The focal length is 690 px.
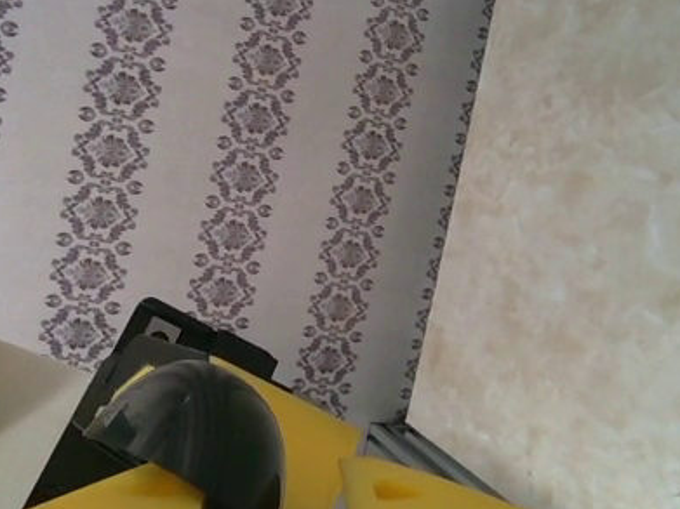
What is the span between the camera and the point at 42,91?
59.2 centimetres

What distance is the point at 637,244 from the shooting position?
0.502m

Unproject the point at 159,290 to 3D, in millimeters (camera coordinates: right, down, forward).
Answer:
(-180, 36, 669)

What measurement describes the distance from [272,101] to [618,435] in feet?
1.399

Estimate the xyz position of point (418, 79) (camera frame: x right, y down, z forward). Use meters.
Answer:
(0.084, -0.192, 0.750)

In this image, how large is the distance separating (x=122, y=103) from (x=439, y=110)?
0.345m

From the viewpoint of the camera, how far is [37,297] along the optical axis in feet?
2.036

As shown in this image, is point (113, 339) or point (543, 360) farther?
point (113, 339)

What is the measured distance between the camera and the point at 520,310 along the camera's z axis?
60.0 cm

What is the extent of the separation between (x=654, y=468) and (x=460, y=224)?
11.69 inches

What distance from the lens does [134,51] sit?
0.621 m

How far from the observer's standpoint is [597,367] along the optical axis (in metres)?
0.519

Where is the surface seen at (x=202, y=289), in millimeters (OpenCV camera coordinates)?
(-140, 35, 687)

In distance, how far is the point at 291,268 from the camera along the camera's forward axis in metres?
0.723

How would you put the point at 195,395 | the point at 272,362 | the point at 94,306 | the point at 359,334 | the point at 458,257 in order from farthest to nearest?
the point at 359,334, the point at 458,257, the point at 94,306, the point at 272,362, the point at 195,395

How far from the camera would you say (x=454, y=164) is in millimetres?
785

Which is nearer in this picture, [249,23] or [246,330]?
[249,23]

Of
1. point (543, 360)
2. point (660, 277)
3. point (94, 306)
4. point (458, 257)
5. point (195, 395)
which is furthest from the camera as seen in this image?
point (458, 257)

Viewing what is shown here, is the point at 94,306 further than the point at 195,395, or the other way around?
the point at 94,306

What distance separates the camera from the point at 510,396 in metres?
0.596

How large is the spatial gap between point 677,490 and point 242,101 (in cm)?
48.2

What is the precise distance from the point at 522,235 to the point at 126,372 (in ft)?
1.648

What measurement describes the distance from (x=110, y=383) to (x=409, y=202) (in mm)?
631
